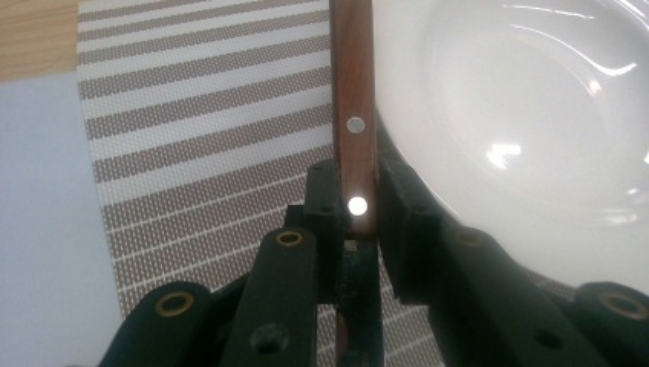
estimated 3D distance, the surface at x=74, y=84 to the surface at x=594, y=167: 28 centimeters
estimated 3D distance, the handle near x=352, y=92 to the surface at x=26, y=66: 20 centimeters
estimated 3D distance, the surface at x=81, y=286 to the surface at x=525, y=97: 24 centimeters
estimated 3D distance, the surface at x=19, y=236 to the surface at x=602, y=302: 20 centimeters
